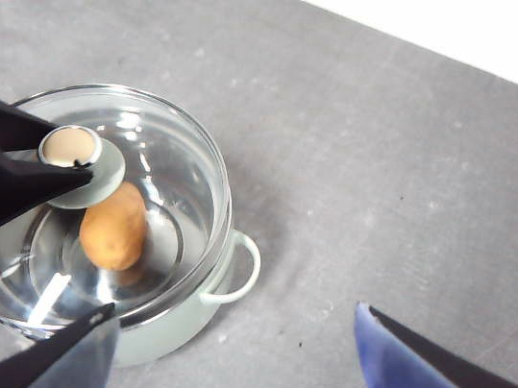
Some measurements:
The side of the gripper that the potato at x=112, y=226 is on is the left.
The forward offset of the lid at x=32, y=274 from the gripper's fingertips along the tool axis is 261 millimeters.
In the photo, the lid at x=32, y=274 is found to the left of the gripper.
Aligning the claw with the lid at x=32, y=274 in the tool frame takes 197 millimeters to the left and 120 millimeters down.
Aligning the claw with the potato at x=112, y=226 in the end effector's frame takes 119 millimeters to the left and 75 millimeters down.
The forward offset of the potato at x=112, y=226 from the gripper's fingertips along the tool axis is 274 millimeters.
